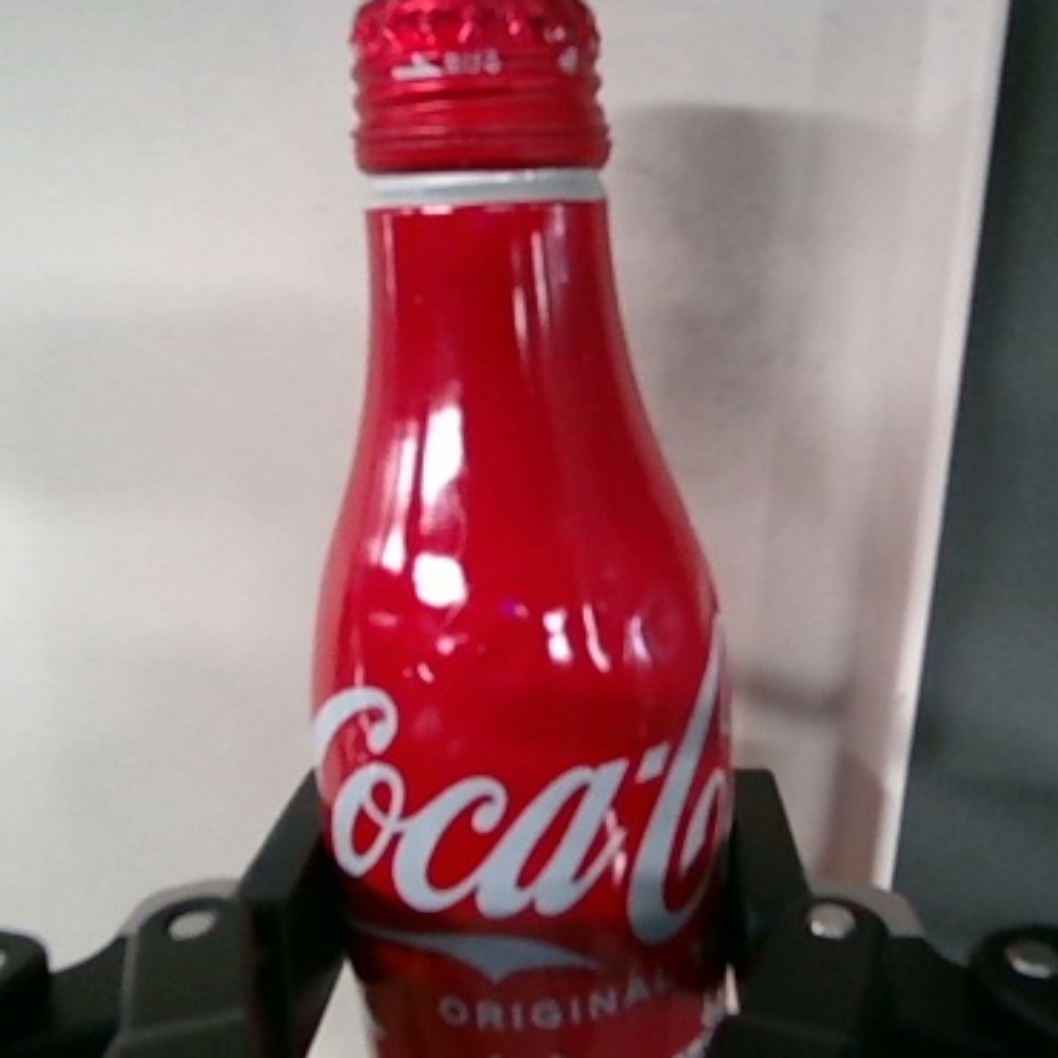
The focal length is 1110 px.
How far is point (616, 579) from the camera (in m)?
0.110
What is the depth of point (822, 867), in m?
0.182
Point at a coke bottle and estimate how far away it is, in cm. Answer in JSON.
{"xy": [518, 619], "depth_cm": 10.7}
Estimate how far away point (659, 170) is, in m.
0.171
